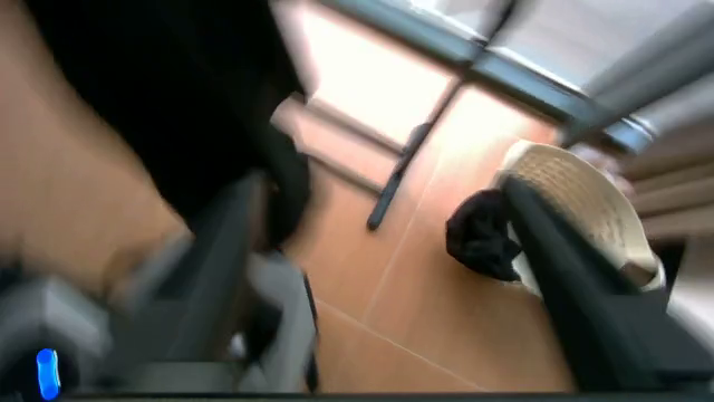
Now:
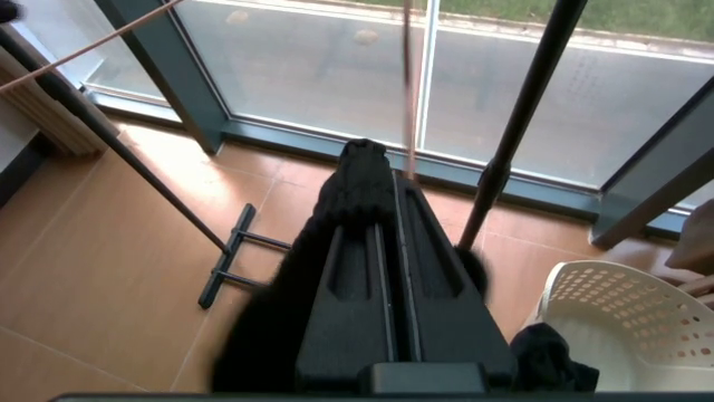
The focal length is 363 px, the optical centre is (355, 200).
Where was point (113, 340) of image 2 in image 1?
[77, 151]
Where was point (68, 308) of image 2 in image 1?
[25, 112]
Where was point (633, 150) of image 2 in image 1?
[624, 53]
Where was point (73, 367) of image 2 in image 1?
[36, 170]
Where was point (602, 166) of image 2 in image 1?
[590, 67]
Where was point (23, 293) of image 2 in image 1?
out of view
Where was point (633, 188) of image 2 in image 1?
[610, 91]
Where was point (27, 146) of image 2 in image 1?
out of view
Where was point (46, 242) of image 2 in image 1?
out of view
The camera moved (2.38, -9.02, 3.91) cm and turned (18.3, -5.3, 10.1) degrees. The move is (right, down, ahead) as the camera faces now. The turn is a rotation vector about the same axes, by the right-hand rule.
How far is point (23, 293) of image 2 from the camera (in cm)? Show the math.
Match in image 1: out of view, so can't triangulate
Estimated depth ~ 136.4 cm
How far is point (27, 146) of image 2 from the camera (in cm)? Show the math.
Match in image 1: out of view, so can't triangulate
Estimated depth ~ 166.4 cm
